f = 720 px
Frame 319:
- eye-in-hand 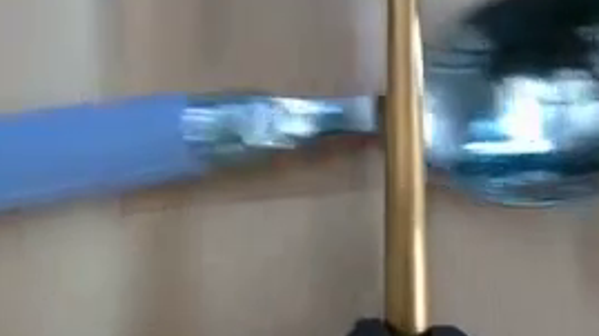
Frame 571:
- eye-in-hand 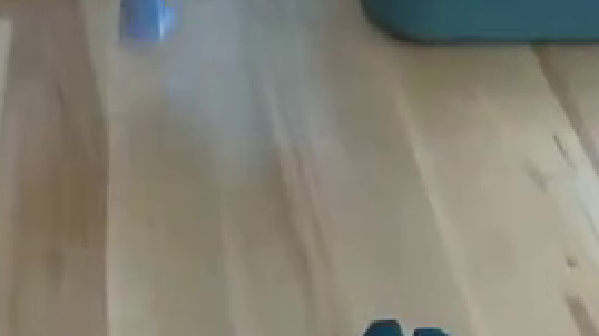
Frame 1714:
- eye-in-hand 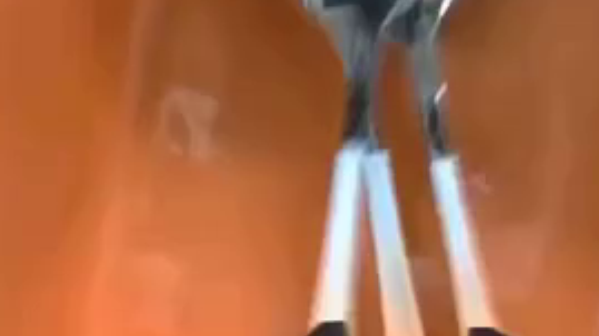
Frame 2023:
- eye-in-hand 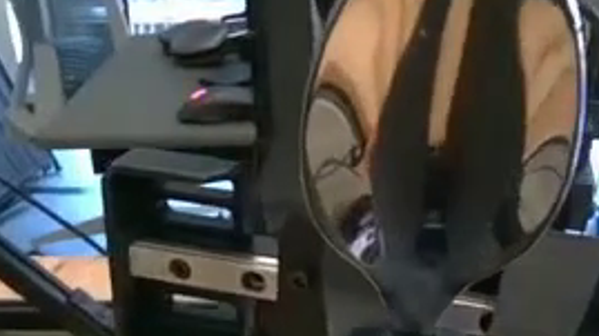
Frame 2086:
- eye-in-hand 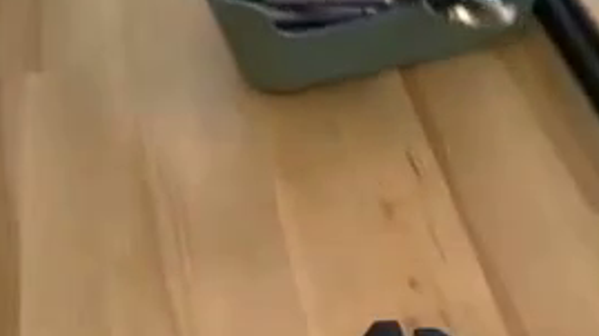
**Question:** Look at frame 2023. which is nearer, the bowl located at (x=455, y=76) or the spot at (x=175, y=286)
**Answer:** The bowl located at (x=455, y=76)

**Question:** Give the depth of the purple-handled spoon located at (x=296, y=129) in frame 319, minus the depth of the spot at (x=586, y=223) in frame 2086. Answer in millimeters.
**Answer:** -238 mm

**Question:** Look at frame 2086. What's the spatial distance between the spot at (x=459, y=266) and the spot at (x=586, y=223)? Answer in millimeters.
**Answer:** ~70 mm

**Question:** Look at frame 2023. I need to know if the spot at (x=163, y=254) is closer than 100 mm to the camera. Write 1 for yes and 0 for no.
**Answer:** 0

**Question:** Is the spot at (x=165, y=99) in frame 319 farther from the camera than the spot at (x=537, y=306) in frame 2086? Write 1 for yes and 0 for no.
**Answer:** 0

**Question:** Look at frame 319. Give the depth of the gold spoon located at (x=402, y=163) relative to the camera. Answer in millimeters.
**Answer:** ~107 mm

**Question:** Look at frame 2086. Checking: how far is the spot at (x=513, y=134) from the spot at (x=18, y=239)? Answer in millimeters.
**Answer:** ~271 mm

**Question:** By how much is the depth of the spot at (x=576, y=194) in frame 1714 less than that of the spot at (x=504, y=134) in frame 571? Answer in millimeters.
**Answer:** 199 mm

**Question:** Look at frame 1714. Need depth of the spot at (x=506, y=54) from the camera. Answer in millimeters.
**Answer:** ~142 mm

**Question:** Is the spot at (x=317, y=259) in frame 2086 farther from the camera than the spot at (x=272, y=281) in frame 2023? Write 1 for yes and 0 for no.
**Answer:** 1

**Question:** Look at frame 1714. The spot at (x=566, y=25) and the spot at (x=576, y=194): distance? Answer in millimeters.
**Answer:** ~35 mm

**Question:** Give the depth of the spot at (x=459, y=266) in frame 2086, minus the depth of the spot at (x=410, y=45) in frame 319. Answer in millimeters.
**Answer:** 236 mm

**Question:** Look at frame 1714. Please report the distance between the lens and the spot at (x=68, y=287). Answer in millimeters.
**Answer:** ~135 mm

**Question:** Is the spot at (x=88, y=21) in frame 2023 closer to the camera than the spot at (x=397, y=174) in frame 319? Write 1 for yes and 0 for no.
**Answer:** 0

